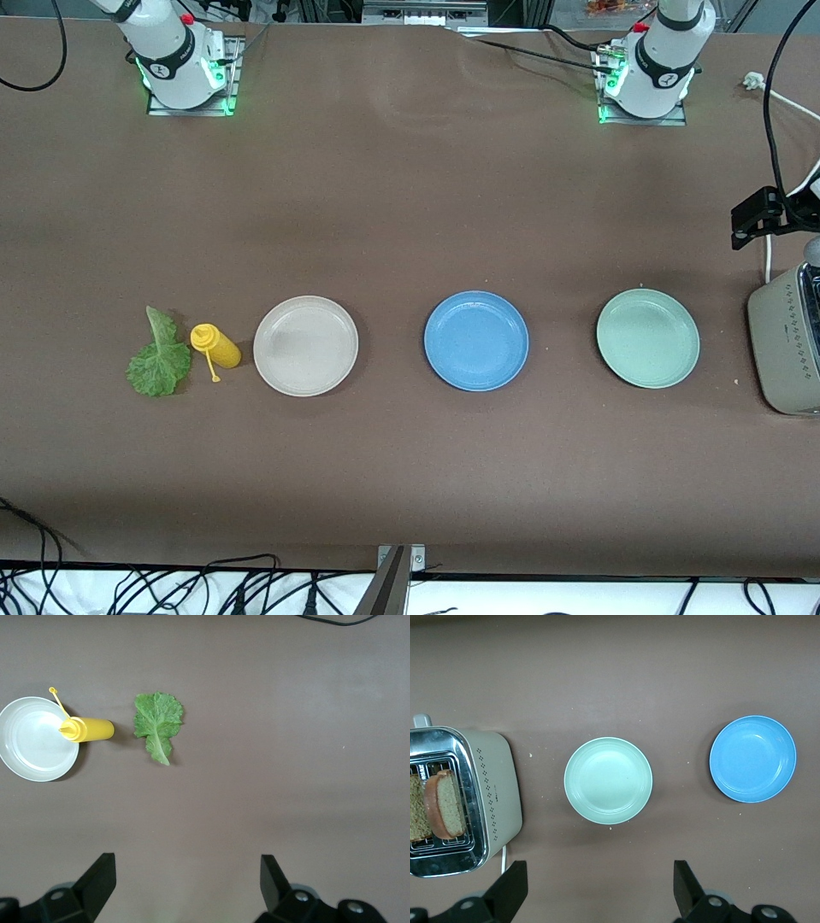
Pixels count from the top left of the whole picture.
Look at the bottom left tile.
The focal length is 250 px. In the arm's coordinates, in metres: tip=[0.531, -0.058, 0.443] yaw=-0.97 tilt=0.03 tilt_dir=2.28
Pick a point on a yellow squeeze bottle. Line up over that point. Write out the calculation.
Yellow squeeze bottle: pixel (89, 728)
Going straight down, the gripper lands at: (205, 773)
Error right in the picture ≈ -0.219 m
Error up in the picture ≈ 0.105 m
Picture right, in the arm's axes = (cos(yaw), sin(yaw)) = (cos(-0.97), sin(-0.97)) = (0.565, -0.825)
Picture up, in the arm's axes = (-sin(yaw), cos(yaw)) = (0.825, 0.565)
Move = error right * picture right + error up * picture up = -0.219 * (0.565, -0.825) + 0.105 * (0.825, 0.565) = (-0.037, 0.240) m
New position = tip + move = (0.531, -0.058) + (-0.037, 0.240) = (0.494, 0.182) m
Distance to move = sqrt((-0.037)^2 + 0.240^2) = 0.243 m
Lined up before moving (within 0.02 m)? 0.243 >= 0.02, so no
